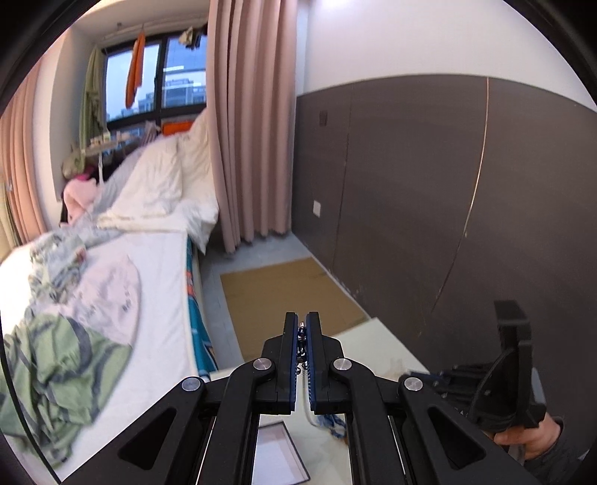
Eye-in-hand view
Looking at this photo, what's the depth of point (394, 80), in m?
0.684 meters.

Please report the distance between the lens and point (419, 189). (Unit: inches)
30.1 inches.

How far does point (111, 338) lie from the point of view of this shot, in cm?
41.9 centimeters.

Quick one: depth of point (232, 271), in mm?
1515 millimeters.

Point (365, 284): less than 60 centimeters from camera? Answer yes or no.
No.

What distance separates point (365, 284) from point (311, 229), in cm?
66.3 centimeters.

